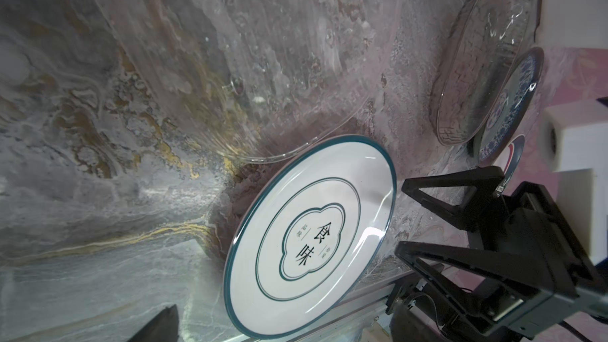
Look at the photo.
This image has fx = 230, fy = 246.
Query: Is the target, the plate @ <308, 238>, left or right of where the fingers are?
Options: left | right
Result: right
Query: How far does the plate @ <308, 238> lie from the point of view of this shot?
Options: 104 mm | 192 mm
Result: 192 mm
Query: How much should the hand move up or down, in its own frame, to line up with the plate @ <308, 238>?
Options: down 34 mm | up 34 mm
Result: down 34 mm
